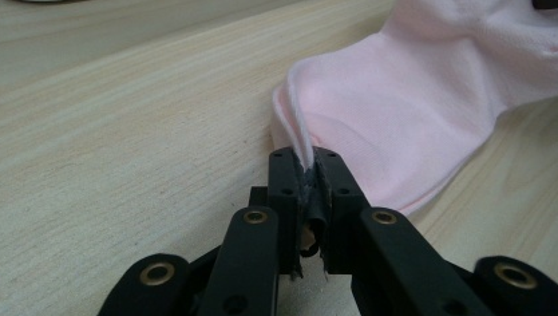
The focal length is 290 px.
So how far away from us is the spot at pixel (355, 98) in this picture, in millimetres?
134 millimetres from the camera.
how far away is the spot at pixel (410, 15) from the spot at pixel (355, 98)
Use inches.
Best guess: 2.6 inches.
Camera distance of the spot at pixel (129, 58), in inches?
5.3 inches, roughly.
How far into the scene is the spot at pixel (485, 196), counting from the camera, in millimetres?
Somewhere near 134 millimetres.
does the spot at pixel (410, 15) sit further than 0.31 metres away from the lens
no
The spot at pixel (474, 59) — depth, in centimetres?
I'd say 14.6 centimetres.
